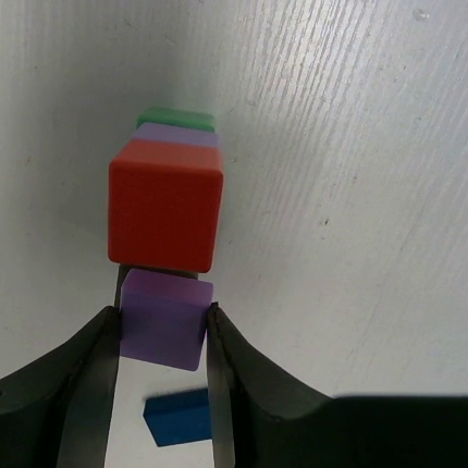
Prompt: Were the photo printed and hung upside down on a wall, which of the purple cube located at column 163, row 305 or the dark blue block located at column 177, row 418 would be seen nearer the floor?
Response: the purple cube

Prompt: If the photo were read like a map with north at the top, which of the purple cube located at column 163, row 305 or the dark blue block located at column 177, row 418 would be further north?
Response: the purple cube

